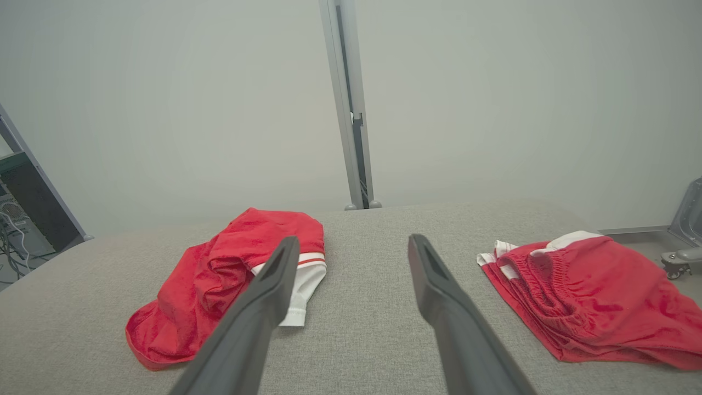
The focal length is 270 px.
depth of point (188,249)
Answer in m. Number only. 0.326
Quick one: depth of point (287,62)? Answer in m. Number only. 0.669
Relative to the camera, is point (584,74) nearer than point (105,337)? Yes or no? No.
